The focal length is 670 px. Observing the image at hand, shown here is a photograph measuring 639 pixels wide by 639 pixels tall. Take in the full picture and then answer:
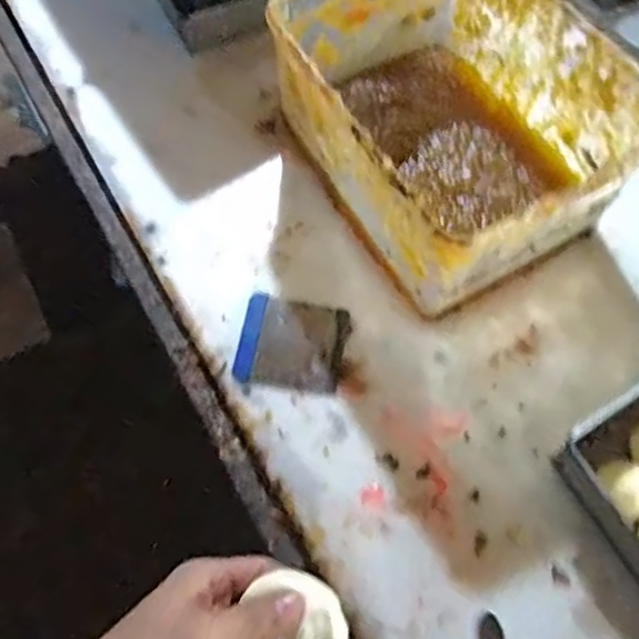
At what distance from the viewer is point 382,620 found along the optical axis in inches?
24.45

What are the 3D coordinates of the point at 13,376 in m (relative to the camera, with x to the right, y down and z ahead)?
(-0.756, 0.132, 1.684)

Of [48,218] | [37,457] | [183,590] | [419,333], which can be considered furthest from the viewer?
[48,218]

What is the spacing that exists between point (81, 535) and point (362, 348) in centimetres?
111.0

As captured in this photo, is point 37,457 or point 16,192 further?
point 16,192

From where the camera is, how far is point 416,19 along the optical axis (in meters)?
0.810

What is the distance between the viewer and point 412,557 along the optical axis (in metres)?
0.643

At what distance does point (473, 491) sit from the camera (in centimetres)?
66.3

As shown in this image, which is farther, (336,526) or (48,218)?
(48,218)

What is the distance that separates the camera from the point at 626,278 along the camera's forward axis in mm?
753

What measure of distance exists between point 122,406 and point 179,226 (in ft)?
3.179

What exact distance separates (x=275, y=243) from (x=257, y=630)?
0.444 m

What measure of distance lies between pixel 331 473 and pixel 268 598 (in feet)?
0.777

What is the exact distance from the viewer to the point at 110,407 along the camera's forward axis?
64.52 inches

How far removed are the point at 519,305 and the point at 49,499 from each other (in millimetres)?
1248

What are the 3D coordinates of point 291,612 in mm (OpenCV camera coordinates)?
(-17, 177, 436)

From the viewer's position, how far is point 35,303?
1769 mm

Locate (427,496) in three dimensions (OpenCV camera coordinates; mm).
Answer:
(103, 165, 662)

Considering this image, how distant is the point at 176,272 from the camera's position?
749mm

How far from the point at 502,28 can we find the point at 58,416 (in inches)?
52.75

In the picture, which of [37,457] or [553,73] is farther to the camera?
[37,457]

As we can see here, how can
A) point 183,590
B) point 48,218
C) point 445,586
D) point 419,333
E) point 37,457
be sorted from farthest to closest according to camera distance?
point 48,218, point 37,457, point 419,333, point 445,586, point 183,590

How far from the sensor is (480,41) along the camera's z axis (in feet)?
2.656
